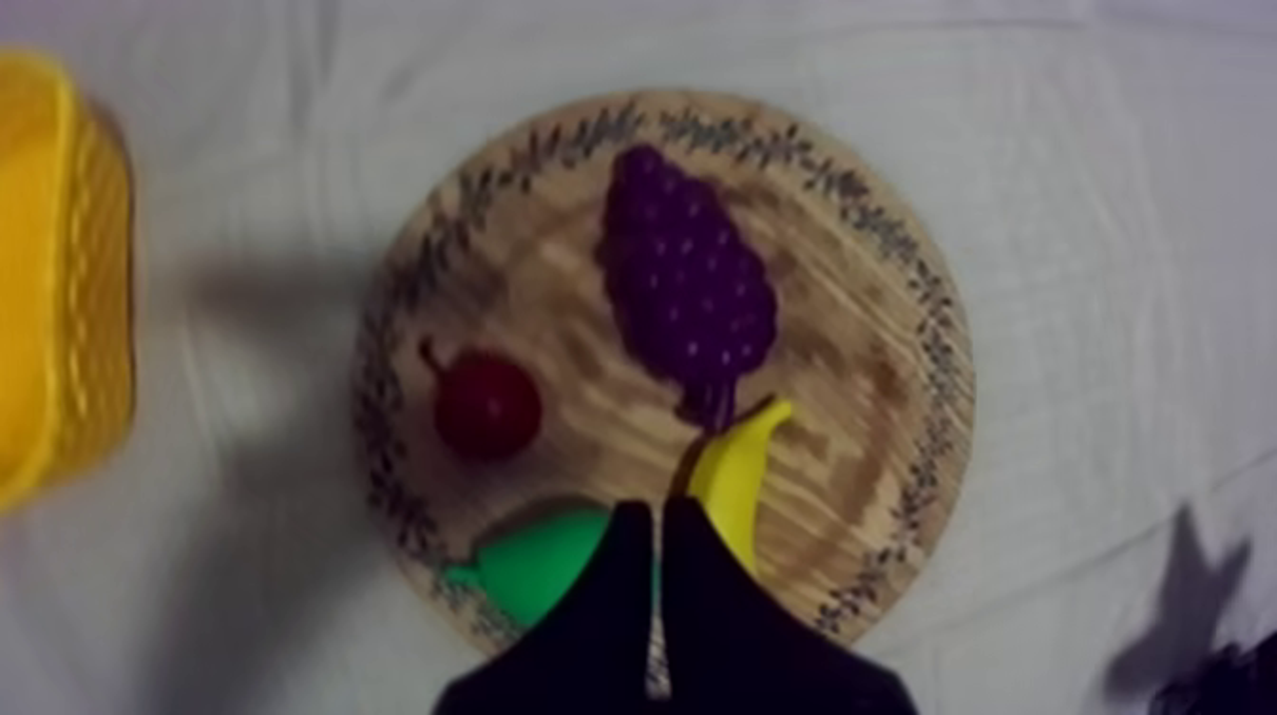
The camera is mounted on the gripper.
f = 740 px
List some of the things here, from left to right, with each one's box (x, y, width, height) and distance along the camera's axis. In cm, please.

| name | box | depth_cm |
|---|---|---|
| yellow plastic basket | [0, 49, 133, 463] | 23.9 |
| round wooden plate | [355, 91, 620, 561] | 37.8 |
| red toy cherry | [420, 340, 122, 122] | 31.8 |
| green toy vegetable | [443, 506, 167, 122] | 31.4 |
| purple toy grape bunch | [599, 145, 178, 287] | 32.0 |
| yellow toy banana | [688, 399, 104, 175] | 34.1 |

